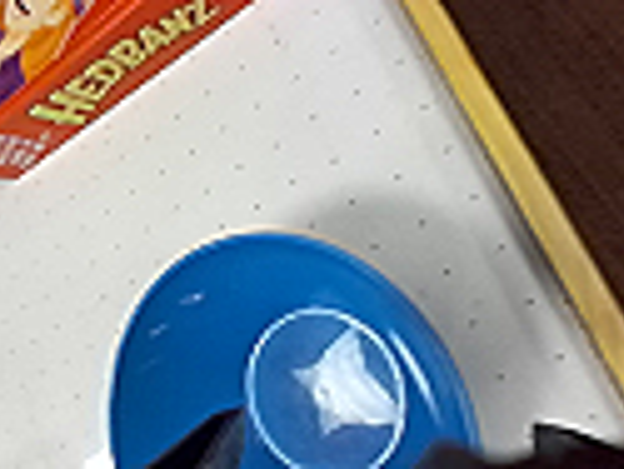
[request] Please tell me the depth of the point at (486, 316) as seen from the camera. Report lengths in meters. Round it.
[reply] 0.20m
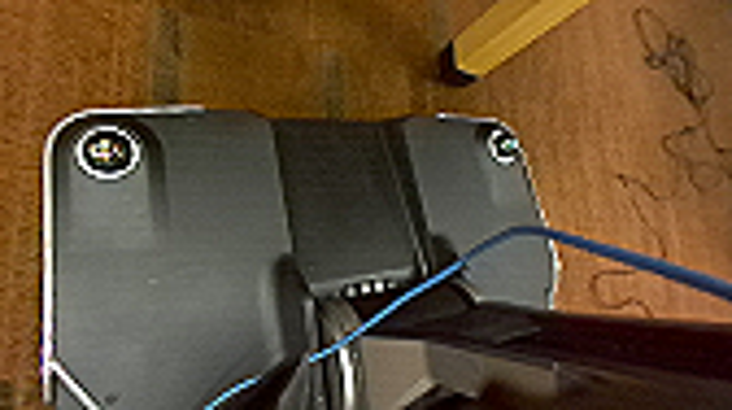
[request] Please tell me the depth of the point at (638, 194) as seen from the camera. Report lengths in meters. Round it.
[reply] 1.25m
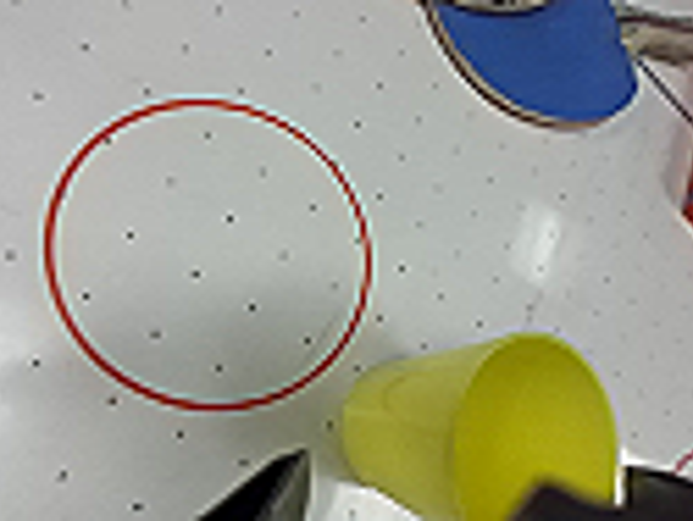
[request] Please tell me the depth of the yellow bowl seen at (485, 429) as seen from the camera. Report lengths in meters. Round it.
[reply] 0.21m
